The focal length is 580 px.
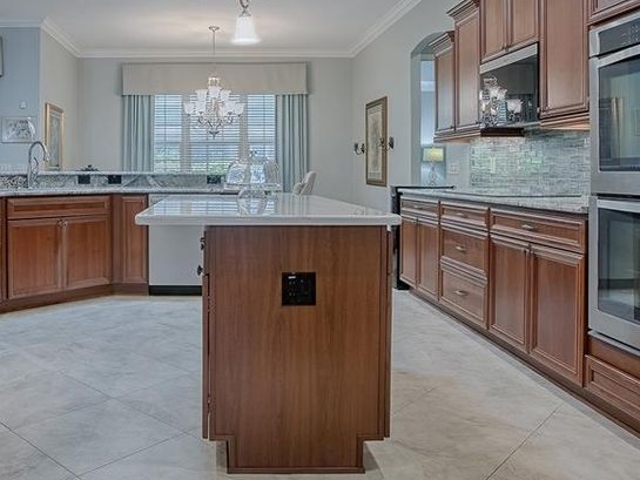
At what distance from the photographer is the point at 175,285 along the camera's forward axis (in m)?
4.83

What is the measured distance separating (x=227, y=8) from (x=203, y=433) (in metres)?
5.23

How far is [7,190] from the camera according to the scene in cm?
408

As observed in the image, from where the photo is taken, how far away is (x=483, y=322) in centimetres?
375

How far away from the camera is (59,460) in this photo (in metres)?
2.05

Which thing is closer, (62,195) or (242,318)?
(242,318)

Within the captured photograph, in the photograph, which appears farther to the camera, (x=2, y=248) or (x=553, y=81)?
(x=2, y=248)

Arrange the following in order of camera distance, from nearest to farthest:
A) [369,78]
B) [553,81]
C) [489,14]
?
[553,81] → [489,14] → [369,78]

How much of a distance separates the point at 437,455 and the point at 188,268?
3.01 m

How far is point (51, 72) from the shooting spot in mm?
6643

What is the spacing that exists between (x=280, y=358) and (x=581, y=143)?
2.55 meters

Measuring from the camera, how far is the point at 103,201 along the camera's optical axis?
15.4 feet

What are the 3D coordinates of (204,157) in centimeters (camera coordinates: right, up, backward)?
(-175, 124, -854)

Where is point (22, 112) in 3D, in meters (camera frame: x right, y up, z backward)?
(-3.45, 1.48, -6.21)

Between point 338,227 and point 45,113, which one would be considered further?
point 45,113

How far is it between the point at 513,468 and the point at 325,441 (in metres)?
0.67

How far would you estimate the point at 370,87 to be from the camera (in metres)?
7.65

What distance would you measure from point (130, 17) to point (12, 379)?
4839mm

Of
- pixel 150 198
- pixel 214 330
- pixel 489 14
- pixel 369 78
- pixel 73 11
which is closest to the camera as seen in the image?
pixel 214 330

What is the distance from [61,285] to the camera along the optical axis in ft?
14.5

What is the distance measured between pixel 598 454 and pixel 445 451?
1.82ft

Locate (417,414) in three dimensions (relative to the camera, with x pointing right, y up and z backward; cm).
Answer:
(39, -74, -268)

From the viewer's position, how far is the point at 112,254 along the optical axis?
477 centimetres
